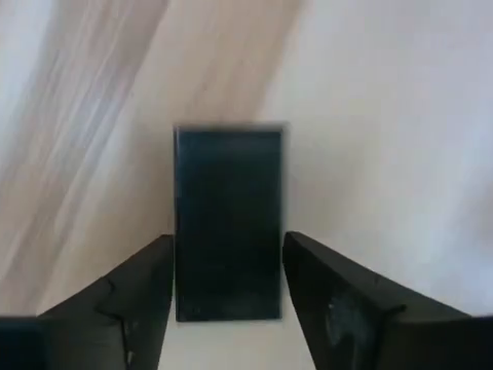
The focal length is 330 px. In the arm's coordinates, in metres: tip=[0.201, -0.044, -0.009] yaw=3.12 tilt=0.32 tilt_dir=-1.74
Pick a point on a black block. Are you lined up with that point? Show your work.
Black block: at (229, 221)
Where the gripper would land: (233, 246)
Error right in the picture: about -0.002 m
Error up in the picture: about 0.009 m
Picture right, in the arm's axes = (cos(yaw), sin(yaw)) = (cos(3.12), sin(3.12)) = (-1.000, 0.022)
Picture up, in the arm's axes = (-sin(yaw), cos(yaw)) = (-0.022, -1.000)
Move = error right * picture right + error up * picture up = -0.002 * (-1.000, 0.022) + 0.009 * (-0.022, -1.000) = (0.002, -0.009) m
Target = tip + move = (0.201, -0.044) + (0.002, -0.009) = (0.203, -0.053) m
Distance to move = sqrt(0.002^2 + (-0.009)^2) = 0.009 m
Lined up (within 0.02 m)? 0.009 < 0.02, so yes
